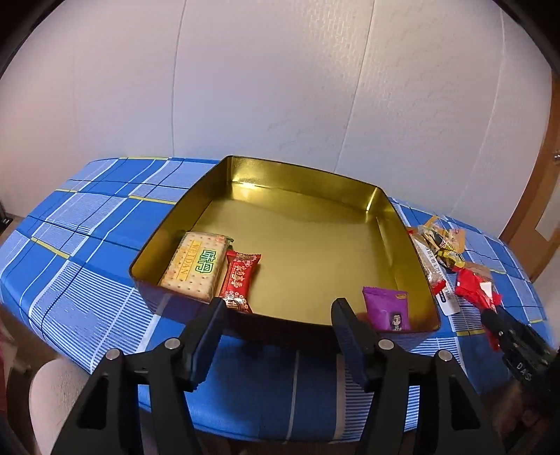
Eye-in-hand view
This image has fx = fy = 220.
Next, the distance between the point at 243,133 and the gold-lined rectangular tin at 315,245. Answer in m. Just the number.

0.303

Relative to the camera, is the gold-lined rectangular tin at 315,245 nearer than the point at 419,191? True or false?

True

How far back from the lens is the point at 190,79 in m? Just the number.

0.329

Looking at this photo, would you say the point at 243,133 is nearer to the camera than the point at 106,252? True or false?

False

